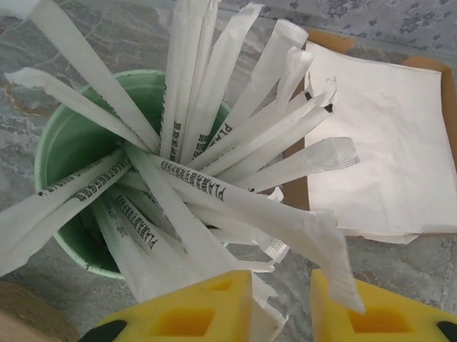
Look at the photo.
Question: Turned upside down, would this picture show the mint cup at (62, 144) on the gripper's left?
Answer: no

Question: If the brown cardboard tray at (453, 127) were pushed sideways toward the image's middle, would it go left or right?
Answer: left

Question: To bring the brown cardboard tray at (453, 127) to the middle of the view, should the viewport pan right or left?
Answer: right

